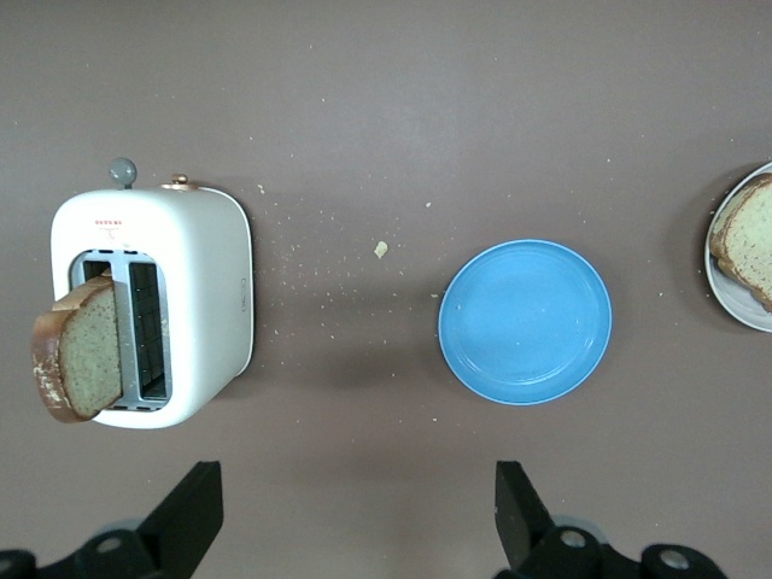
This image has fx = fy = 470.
Is the toaster's pixel x-coordinate greater than half the image width?
no
Ignoring the half of the frame that the toaster is in, which half remains to look at, right or left?
right
